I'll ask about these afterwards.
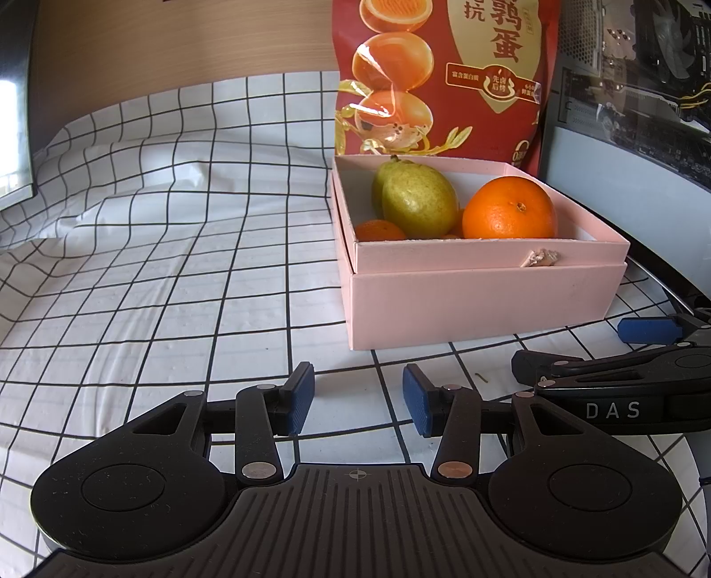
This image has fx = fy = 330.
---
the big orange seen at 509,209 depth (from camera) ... 18.1 centimetres
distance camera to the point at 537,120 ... 30.2 centimetres
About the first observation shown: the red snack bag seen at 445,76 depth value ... 28.4 centimetres
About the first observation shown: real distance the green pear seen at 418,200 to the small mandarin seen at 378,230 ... 3.7 centimetres
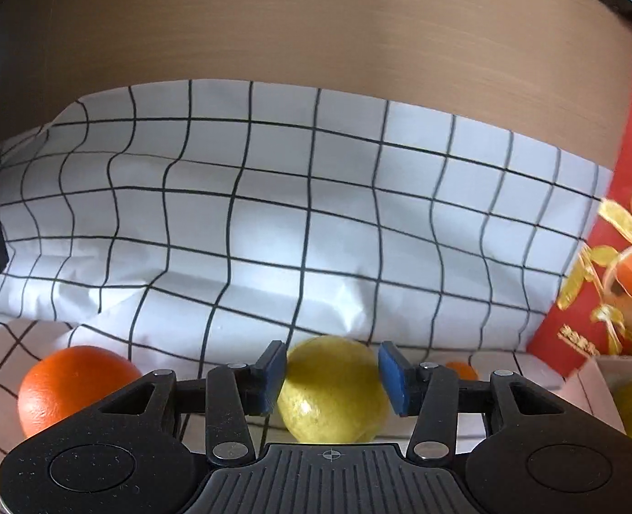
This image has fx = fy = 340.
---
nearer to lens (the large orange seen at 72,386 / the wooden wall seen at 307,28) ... the large orange
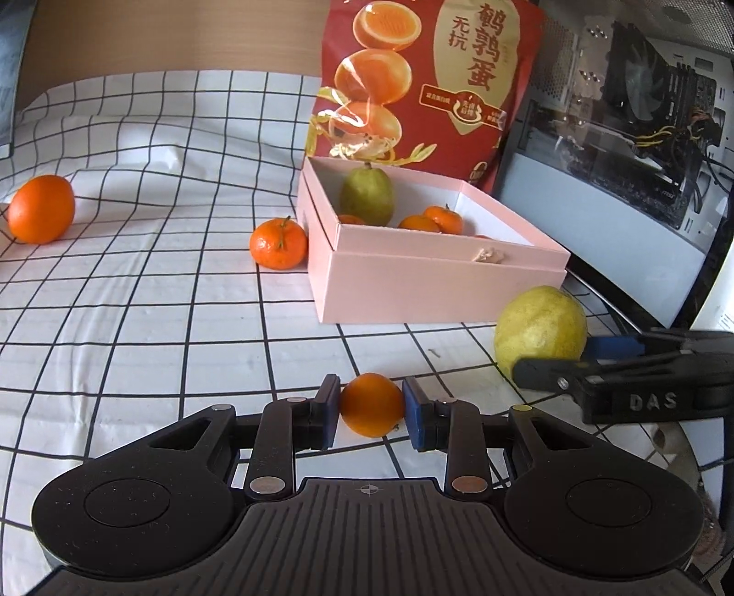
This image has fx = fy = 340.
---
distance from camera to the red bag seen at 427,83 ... 33.1 centimetres
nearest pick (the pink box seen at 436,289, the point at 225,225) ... the pink box seen at 436,289
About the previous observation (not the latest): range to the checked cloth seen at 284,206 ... 20.8 centimetres
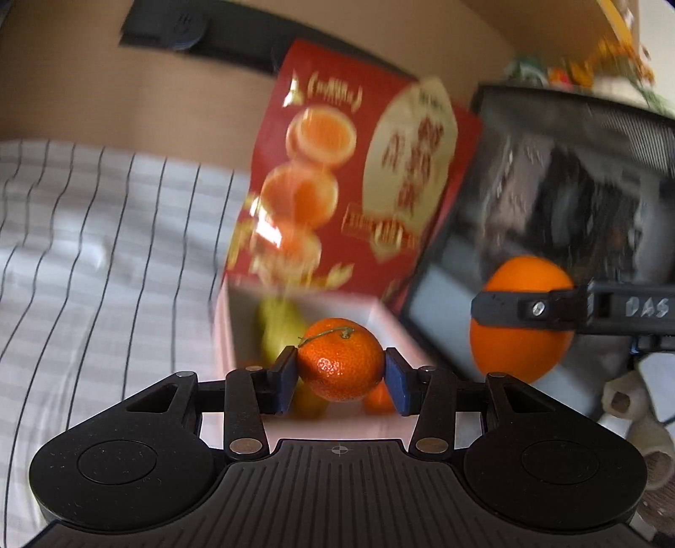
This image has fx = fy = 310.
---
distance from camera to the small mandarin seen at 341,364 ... 13.1 centimetres
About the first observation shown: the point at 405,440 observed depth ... 14.2 centimetres
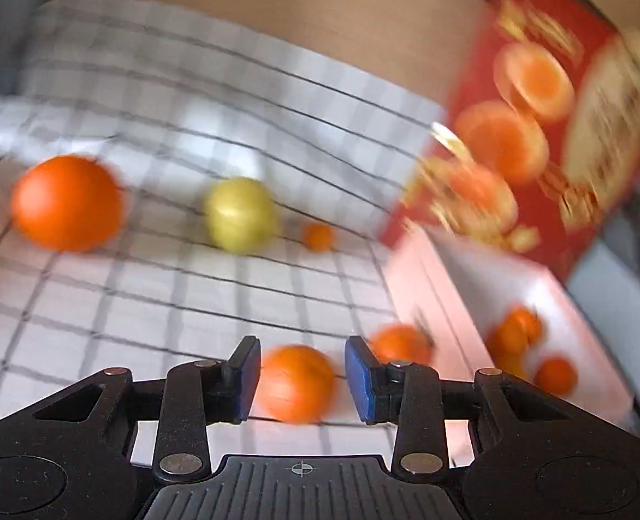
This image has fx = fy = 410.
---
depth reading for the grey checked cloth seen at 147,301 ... 25.4 centimetres
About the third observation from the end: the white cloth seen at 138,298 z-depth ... 19.8 centimetres
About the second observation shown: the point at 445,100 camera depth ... 20.5 centimetres
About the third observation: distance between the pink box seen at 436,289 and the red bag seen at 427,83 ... 26.5 centimetres
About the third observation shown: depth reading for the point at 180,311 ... 19.9 centimetres
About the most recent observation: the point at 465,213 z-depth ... 40.2 centimetres
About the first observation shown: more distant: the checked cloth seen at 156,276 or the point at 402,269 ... the checked cloth seen at 156,276
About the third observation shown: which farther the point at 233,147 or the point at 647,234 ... the point at 233,147
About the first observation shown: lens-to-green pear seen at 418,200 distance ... 23.0 centimetres
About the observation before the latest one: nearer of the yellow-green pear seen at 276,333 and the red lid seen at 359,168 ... the yellow-green pear
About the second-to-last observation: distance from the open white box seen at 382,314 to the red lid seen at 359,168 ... 17.9 centimetres
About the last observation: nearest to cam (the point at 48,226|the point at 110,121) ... the point at 48,226
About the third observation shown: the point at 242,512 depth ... 5.3 centimetres
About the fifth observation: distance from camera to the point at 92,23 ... 30.4 centimetres
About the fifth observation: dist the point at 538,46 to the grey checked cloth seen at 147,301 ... 41.1 centimetres
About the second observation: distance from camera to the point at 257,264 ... 20.4 centimetres
